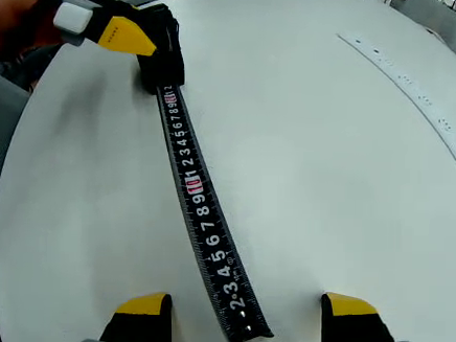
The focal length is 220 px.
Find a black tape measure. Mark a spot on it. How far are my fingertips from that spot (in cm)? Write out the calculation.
Where the fingertips would meet: at (255, 293), depth: about 12.5 cm
Black tape measure: at (238, 313), depth: about 10.8 cm
Forward = object depth - fingertip depth = 10.8 - 12.5 = -1.7 cm
Right of the fingertips: about -0.9 cm
Down from the fingertips: about 0.4 cm
Straight-line distance = sqrt(forward^2 + right^2 + down^2) = sqrt((-1.7)^2 + (-0.9)^2 + 0.4^2) = 2.0 cm
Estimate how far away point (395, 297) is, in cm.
12.1
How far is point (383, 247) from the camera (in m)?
0.138
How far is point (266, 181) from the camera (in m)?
0.159
